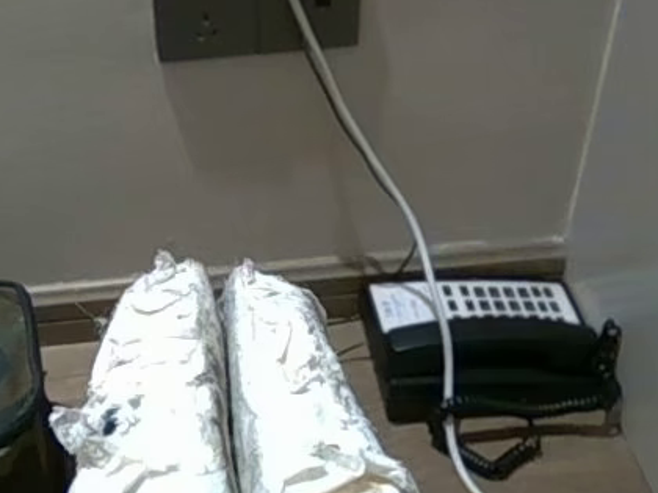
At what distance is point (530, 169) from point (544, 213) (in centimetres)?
5.9

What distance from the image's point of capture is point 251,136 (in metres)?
0.97

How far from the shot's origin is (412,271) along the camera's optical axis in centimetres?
109.5

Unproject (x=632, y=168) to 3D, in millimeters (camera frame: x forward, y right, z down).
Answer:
(955, 256, -64)

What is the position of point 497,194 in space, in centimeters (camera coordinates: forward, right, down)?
(106.2, 16.0, -4.7)

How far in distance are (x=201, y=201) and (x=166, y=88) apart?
5.01 inches

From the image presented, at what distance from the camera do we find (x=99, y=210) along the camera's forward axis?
986mm

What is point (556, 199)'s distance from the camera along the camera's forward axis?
107.9 cm

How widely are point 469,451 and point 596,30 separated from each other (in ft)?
1.28

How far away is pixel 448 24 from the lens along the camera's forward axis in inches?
37.05

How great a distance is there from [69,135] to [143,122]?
0.228 feet

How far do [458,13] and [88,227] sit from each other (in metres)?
0.39

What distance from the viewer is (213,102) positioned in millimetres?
940

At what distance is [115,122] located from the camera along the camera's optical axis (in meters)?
0.93

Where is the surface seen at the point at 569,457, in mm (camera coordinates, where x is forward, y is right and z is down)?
(961, 214, 195)

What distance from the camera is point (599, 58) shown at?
0.99 m

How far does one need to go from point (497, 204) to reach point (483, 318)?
129mm

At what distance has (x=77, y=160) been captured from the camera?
94.8 cm
